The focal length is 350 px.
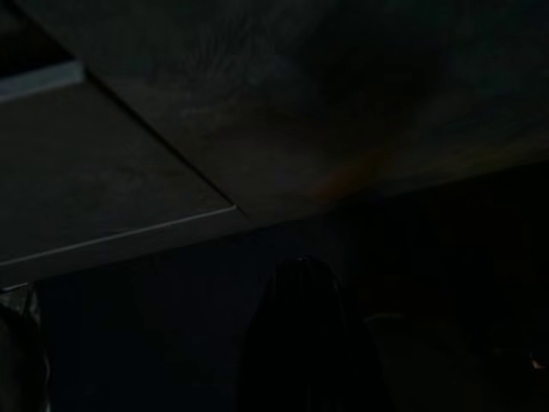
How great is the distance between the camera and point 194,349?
21.96 inches

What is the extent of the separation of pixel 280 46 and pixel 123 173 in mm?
110

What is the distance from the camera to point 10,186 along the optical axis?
0.520ft

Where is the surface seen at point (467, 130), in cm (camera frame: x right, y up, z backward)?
(13.2, 5.4, -23.8)

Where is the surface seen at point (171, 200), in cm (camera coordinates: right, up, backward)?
(-7.5, 0.5, -24.7)

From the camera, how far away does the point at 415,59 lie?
0.126 metres

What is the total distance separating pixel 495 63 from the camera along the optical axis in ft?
0.469

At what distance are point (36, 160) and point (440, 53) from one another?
16.2 centimetres

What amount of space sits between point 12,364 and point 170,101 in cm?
58.8

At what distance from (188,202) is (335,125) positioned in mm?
138

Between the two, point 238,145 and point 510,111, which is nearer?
point 238,145

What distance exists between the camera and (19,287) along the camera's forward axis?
0.540m

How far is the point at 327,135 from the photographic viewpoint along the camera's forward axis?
18.4 centimetres

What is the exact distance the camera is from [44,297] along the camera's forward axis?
57.0 centimetres

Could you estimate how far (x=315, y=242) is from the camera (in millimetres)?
550

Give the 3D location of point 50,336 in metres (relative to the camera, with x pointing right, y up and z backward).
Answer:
(-0.375, -0.212, -0.567)

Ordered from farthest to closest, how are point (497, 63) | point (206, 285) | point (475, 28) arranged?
point (206, 285)
point (497, 63)
point (475, 28)

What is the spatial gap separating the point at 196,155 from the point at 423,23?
112 mm

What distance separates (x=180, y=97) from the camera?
117 mm

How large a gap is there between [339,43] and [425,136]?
0.484 ft

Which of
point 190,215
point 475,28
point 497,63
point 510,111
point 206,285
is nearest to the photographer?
point 475,28

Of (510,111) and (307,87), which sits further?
(510,111)

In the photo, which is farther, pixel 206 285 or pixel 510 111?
pixel 206 285
